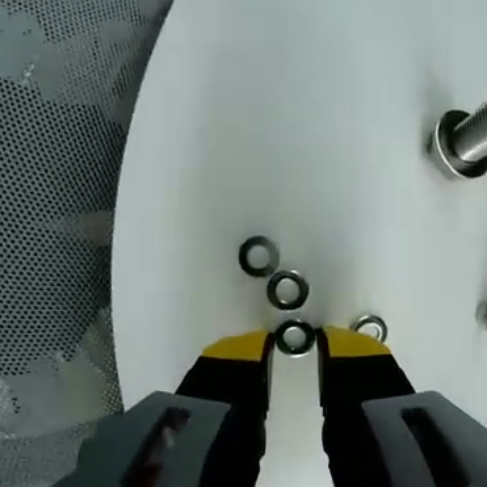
How wide do my fingers need to spread to hold the small washer at (293, 276)? Use mm. Leave out the unit.
Answer:
19
